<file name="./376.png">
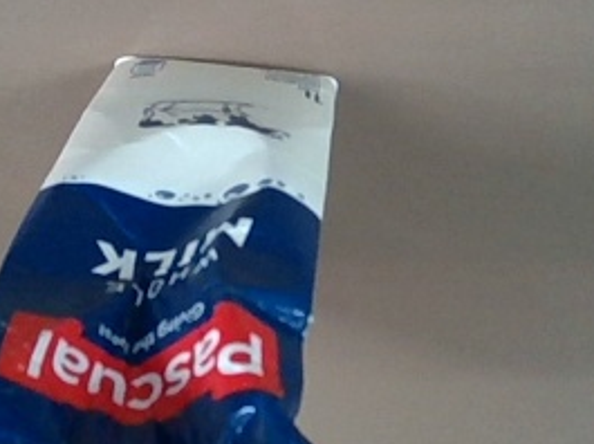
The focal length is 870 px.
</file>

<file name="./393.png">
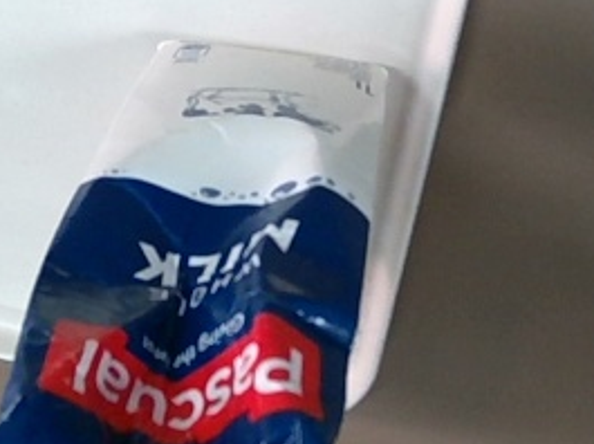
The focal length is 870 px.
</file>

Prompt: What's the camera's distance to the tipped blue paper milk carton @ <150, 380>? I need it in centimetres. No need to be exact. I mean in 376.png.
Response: Estimated at 15 cm.

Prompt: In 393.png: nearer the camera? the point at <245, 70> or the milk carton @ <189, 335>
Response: It's the milk carton @ <189, 335>.

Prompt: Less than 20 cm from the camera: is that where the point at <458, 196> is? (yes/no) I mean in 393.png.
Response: No.

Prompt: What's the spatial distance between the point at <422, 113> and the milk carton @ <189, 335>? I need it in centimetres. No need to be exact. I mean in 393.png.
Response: Around 17 cm.

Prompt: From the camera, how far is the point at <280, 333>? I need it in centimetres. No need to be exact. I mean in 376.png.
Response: It's roughly 15 cm from the lens.

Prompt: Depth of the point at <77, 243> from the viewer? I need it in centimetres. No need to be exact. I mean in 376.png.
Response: Depth: 18 cm.

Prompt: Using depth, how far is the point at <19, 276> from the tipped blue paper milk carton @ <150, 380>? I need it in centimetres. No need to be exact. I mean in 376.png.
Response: They're about 3 cm apart.

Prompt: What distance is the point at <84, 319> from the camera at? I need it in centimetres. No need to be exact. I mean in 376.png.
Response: Depth: 16 cm.

